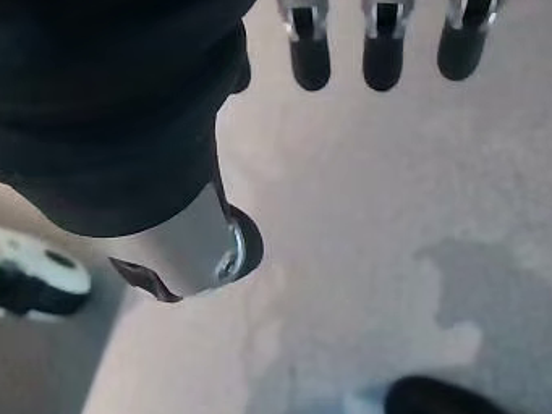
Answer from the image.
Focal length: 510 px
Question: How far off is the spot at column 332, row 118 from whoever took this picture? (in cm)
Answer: 60.0 cm

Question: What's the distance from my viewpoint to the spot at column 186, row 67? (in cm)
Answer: 7.0 cm

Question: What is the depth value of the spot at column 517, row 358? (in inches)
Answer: 18.4 in

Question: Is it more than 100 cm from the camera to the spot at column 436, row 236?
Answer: no

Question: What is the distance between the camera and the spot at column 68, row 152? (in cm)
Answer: 7.7 cm

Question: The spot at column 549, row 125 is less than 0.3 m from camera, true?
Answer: no

